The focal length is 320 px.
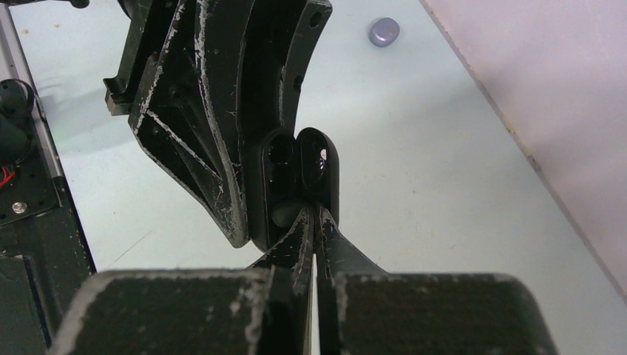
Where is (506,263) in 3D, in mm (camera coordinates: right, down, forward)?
(308, 137, 511)

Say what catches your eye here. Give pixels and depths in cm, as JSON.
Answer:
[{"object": "small closed lilac case", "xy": [384, 32], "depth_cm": 58.6}]

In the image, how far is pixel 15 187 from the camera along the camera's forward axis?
39.6 cm

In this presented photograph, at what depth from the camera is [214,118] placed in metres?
0.134

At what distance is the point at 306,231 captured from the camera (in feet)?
0.363

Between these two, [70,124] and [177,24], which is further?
[70,124]

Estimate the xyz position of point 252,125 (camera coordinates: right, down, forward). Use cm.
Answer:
(-3.1, -2.6, 15.6)

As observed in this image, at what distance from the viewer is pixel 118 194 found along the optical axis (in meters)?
0.427

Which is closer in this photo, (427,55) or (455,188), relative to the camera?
(455,188)

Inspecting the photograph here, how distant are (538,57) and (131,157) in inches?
26.09

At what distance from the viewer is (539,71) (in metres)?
0.535

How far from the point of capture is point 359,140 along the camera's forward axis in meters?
0.529

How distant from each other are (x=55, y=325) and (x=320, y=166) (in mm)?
411

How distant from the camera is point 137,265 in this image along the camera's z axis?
0.405 metres

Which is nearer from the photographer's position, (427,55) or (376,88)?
(376,88)

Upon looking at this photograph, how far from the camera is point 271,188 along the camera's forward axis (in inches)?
5.86

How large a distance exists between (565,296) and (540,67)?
0.381 metres

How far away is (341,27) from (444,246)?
0.433m
